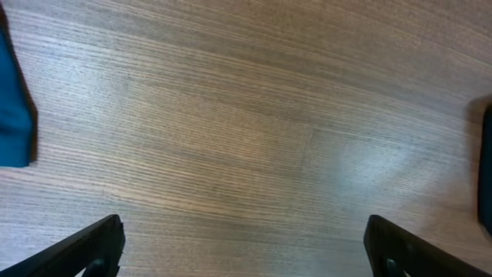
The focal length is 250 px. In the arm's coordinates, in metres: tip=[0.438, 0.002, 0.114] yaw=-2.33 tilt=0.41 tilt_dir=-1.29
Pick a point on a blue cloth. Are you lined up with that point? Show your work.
Blue cloth: pixel (16, 119)
Where the gripper would land: (214, 163)
Offset right in the picture ~ -0.140 m
Offset up in the picture ~ 0.038 m
Picture right, in the arm's axes = (cos(yaw), sin(yaw)) = (cos(-2.33), sin(-2.33)) = (-0.688, -0.725)
Picture up, in the arm's axes = (-sin(yaw), cos(yaw)) = (0.725, -0.688)
Move = offset right * picture right + offset up * picture up = -0.140 * (-0.688, -0.725) + 0.038 * (0.725, -0.688) = (0.124, 0.075) m
New position = tip + move = (0.438, 0.002) + (0.124, 0.075) = (0.562, 0.077) m
Length of the move = sqrt(0.124**2 + 0.075**2) = 0.145 m
Lined up (within 0.02 m)? 0.145 >= 0.02, so no
